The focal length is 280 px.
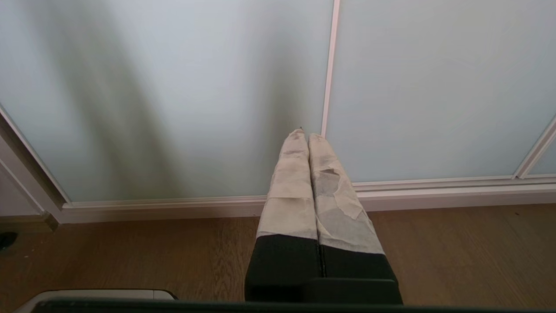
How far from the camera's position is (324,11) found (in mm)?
556

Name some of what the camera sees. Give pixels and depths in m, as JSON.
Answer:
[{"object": "wooden floor", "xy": [129, 256], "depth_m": 0.841}, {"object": "bottom rail", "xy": [436, 196], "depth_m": 0.871}, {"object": "thin frame strip", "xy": [330, 63], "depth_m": 0.625}]

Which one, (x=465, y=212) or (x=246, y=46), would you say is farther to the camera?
(x=465, y=212)

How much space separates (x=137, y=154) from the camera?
2.546ft

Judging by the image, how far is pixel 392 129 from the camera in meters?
0.74

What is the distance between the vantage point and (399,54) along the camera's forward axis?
2.012 feet

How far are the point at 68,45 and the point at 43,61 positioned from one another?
7.5cm

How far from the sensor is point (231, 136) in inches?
29.37

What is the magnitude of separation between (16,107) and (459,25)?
3.325ft

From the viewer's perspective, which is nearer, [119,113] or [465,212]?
[119,113]

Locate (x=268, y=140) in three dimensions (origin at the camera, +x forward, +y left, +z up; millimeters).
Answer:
(755, 25, 43)

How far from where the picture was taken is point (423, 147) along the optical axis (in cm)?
78.4

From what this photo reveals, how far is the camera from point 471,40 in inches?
23.46

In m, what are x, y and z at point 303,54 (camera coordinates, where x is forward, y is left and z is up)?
(0.610, -0.055, 0.219)

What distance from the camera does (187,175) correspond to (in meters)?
0.83

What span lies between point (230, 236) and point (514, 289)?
79.6 centimetres

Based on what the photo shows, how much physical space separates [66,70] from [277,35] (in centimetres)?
46.7

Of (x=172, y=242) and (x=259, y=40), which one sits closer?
(x=259, y=40)
